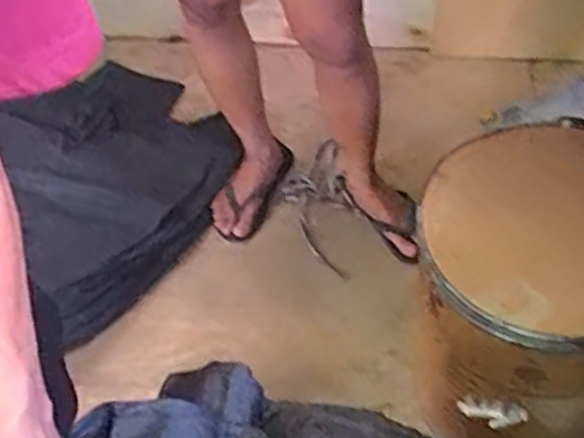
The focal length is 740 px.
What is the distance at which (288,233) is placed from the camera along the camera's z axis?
1.581 metres

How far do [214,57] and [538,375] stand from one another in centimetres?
85.6

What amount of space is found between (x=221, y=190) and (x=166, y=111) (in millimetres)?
301

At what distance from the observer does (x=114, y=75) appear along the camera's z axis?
71.66 inches

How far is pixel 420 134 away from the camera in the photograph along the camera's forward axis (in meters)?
1.793

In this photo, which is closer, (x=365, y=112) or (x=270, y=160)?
(x=365, y=112)

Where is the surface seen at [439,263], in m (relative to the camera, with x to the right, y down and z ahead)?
(0.191, 0.058, 0.939)

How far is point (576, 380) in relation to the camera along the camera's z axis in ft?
3.009

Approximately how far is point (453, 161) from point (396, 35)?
2.881ft

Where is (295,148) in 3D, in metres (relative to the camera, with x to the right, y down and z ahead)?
(0.011, -0.168, 1.797)

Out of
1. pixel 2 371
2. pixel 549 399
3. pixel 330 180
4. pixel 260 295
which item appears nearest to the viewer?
pixel 2 371

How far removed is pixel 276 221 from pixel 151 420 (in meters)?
0.925

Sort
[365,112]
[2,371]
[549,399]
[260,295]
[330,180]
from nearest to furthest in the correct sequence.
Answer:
[2,371], [549,399], [365,112], [260,295], [330,180]

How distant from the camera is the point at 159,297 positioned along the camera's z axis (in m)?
1.513

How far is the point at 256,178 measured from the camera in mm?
1603

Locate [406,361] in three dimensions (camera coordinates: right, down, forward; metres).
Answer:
(0.208, 0.260, 1.325)

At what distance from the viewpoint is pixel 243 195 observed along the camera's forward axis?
5.251ft

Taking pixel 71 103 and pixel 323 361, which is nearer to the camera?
pixel 323 361

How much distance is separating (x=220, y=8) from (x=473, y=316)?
77.3 cm

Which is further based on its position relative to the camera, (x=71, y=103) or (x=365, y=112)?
(x=71, y=103)

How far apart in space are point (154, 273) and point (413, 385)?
22.29 inches

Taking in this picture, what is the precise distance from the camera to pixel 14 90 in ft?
1.275

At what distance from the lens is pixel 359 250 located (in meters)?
1.517
